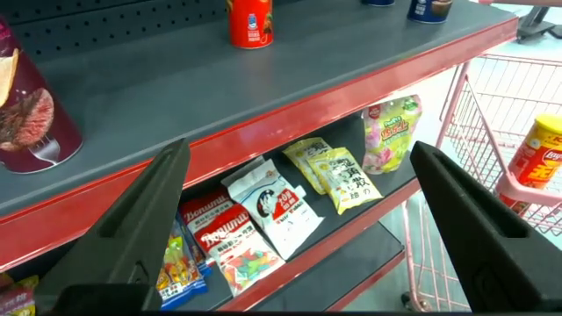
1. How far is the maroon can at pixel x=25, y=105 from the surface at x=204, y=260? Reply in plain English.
Going straight from the maroon can at pixel x=25, y=105 to the surface at x=204, y=260 covers 18.3 in.
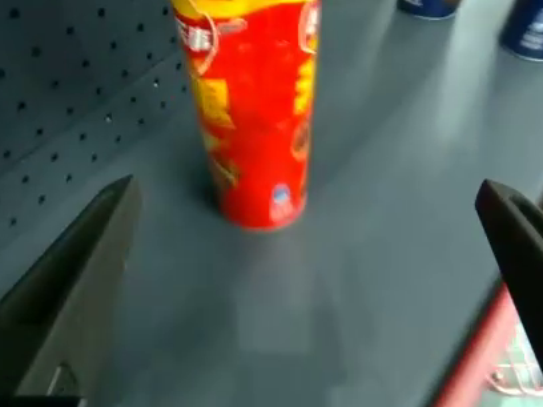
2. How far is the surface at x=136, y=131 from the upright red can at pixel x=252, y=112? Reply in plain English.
Going straight from the surface at x=136, y=131 to the upright red can at pixel x=252, y=112 covers 7.0 in.
